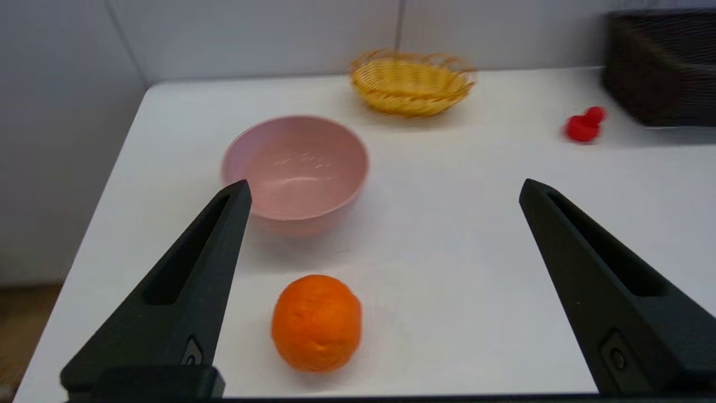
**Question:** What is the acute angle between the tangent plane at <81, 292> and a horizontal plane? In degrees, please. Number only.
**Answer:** 0

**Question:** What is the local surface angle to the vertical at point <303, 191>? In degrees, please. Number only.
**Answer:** 83

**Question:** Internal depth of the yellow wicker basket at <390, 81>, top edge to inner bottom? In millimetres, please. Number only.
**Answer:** 34

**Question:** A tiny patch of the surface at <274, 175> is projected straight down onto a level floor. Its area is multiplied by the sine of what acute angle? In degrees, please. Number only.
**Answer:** 61

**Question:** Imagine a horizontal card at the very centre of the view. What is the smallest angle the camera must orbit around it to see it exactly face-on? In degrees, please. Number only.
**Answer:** 40

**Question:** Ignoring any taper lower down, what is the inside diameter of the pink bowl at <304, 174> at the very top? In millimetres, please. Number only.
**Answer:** 145

